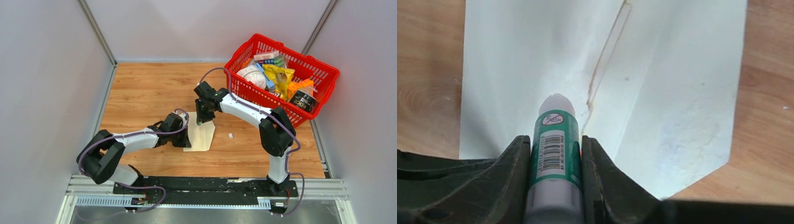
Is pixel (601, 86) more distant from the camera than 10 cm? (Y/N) Y.
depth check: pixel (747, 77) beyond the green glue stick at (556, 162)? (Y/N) Y.
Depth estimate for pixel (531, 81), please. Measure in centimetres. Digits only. 22.1
